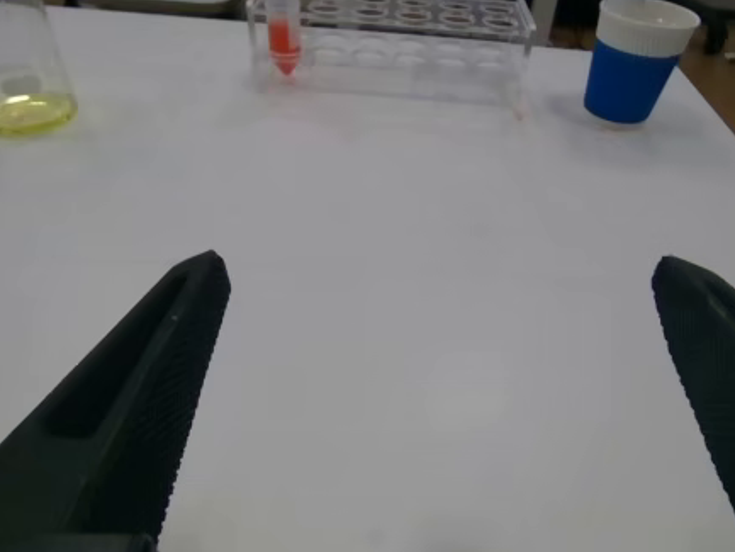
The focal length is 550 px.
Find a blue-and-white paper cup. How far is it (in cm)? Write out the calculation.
Pixel: (647, 26)
Edge pixels: (592, 53), (672, 67)
Span in the image = sqrt((672 - 592)^2 + (67 - 53)^2) = 81 px
Real span ≈ 6.4 cm
Distance = focal length * real span / span in the image = 550 * 6.4 / 81 = 43.5 cm
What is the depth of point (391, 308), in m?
0.313
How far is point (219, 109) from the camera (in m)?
0.465
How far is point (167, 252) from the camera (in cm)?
33.3
